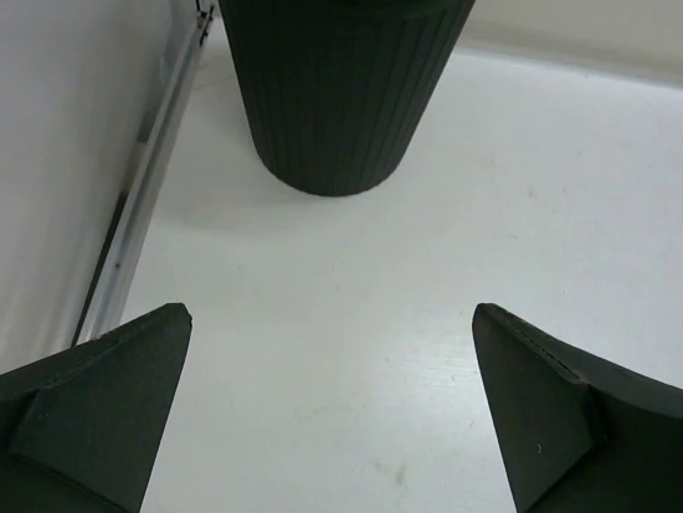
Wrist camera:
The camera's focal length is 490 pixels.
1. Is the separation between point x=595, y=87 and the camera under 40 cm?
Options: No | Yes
No
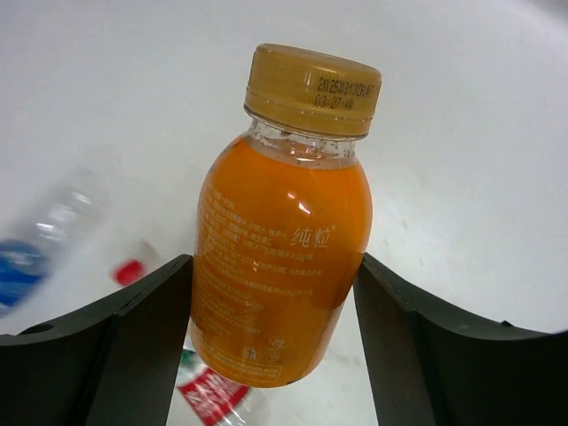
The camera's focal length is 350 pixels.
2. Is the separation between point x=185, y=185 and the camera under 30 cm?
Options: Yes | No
No
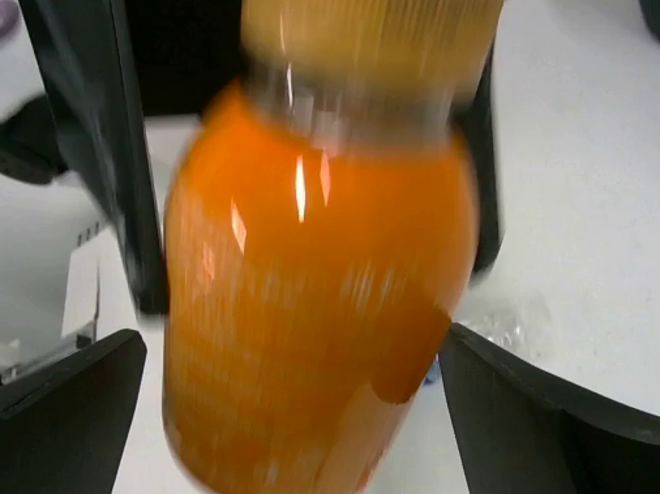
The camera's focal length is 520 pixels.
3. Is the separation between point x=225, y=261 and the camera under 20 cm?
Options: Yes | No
Yes
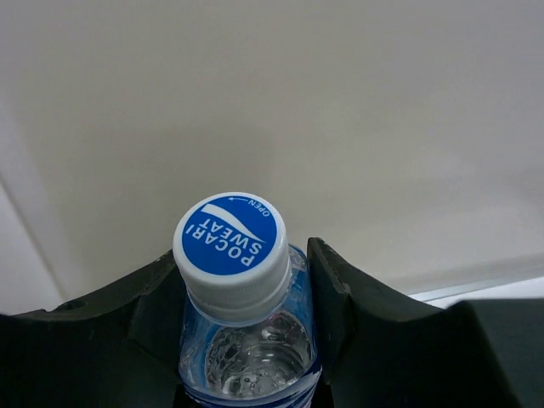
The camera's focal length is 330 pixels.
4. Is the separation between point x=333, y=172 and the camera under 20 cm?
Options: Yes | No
No
